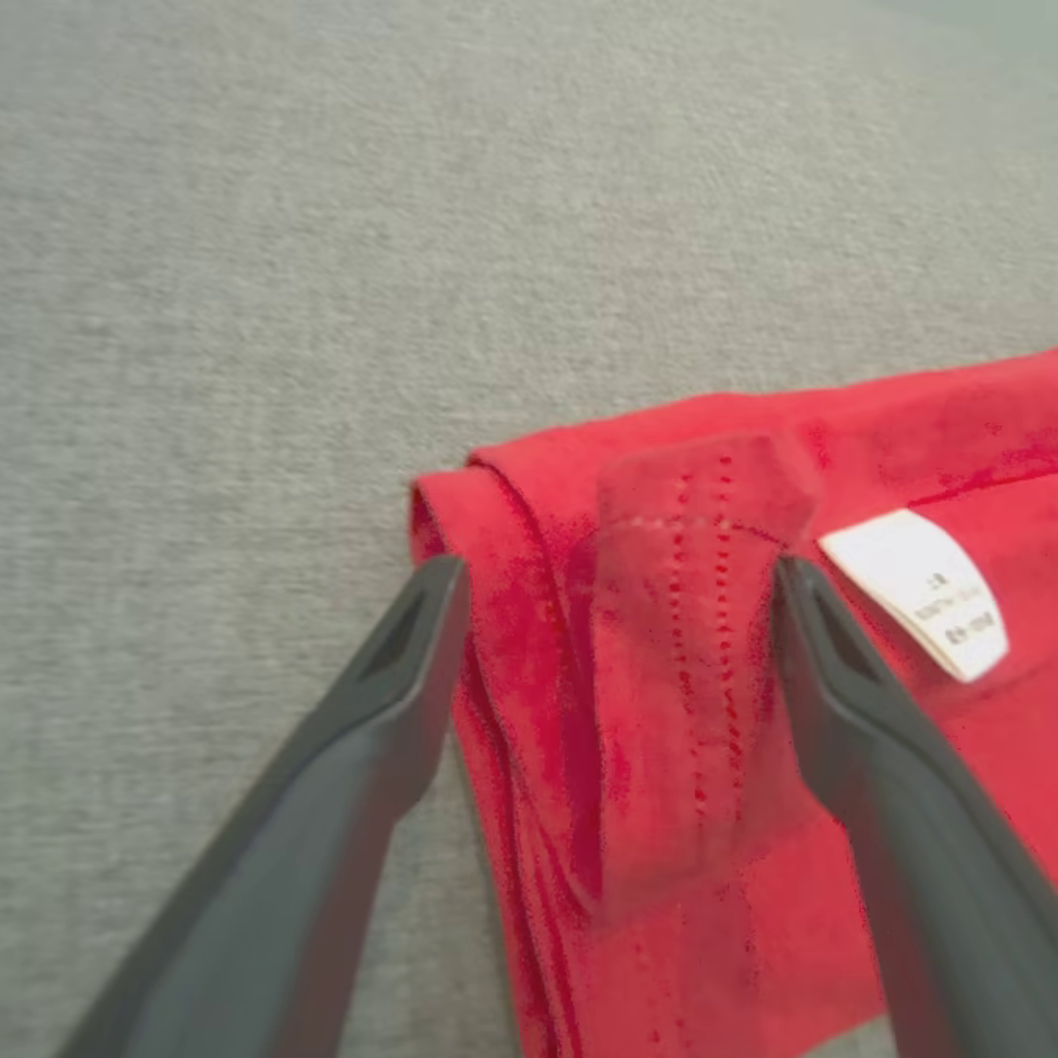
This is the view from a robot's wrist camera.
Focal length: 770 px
(1) the small white sewn-in label how wide
Report lengths in cm. Number only.
Solution: 3.1
(2) How far into the scene is the small white sewn-in label, counting from the camera? Report lengths in cm. Number only.
Solution: 12.6
